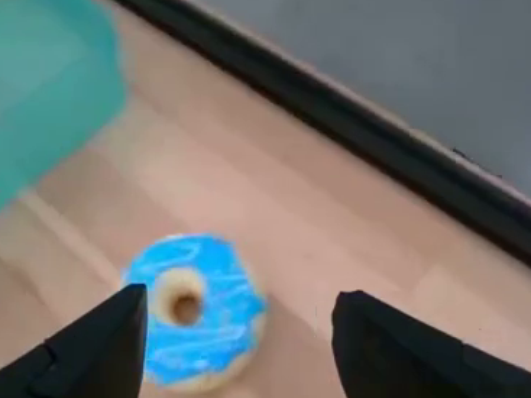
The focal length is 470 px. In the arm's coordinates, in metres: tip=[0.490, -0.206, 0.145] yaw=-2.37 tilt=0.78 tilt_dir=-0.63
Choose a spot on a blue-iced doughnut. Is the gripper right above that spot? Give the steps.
Blue-iced doughnut: pixel (190, 265)
Where the gripper would land: (269, 373)
Error right in the picture ≈ -0.037 m
Error up in the picture ≈ 0.051 m
Picture right, in the arm's axes = (cos(yaw), sin(yaw)) = (cos(-2.37), sin(-2.37)) = (-0.717, -0.697)
Picture up, in the arm's axes = (-sin(yaw), cos(yaw)) = (0.697, -0.717)
Move = error right · picture right + error up · picture up = -0.037 · (-0.717, -0.697) + 0.051 · (0.697, -0.717) = (0.062, -0.011) m
Target = tip + move = (0.490, -0.206) + (0.062, -0.011) = (0.552, -0.217) m
Length of the move = √(0.062² + (-0.011)²) = 0.063 m
Lined up (within 0.02 m)? 0.063 ≥ 0.02, so no
